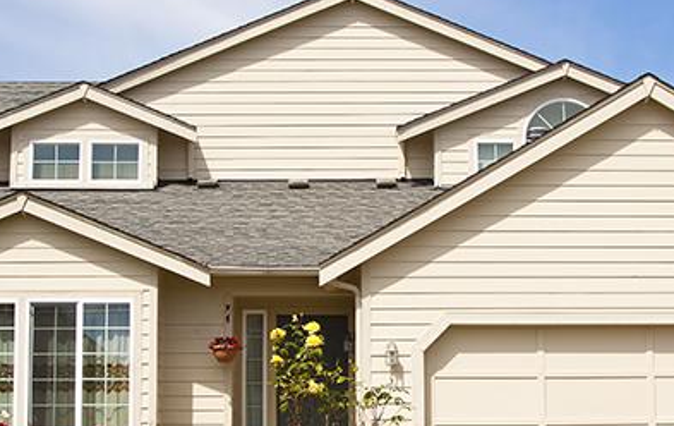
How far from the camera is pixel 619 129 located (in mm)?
14577

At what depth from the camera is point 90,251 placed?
15.1 meters

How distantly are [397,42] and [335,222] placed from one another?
380cm

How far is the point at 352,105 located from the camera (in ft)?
63.8

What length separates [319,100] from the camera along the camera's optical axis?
19463 mm

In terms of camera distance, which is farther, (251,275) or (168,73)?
(168,73)

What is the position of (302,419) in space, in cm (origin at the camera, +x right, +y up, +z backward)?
(-46, -279, -1716)

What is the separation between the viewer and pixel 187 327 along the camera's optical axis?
1596 cm

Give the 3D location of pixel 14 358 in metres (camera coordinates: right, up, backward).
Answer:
(-3.75, -1.69, -14.85)

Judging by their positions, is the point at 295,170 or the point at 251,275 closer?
the point at 251,275

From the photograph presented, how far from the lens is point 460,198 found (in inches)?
555

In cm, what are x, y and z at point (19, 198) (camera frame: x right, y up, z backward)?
(-368, 17, -1488)

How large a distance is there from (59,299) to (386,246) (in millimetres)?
3967

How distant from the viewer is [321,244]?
1636 centimetres

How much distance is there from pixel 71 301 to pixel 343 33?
687 cm

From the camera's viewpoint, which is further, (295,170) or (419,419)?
(295,170)

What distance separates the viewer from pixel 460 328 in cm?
1435

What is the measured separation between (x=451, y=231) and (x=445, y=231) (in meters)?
0.08

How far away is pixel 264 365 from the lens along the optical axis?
667 inches

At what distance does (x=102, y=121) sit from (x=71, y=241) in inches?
156

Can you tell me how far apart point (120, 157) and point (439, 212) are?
636 centimetres
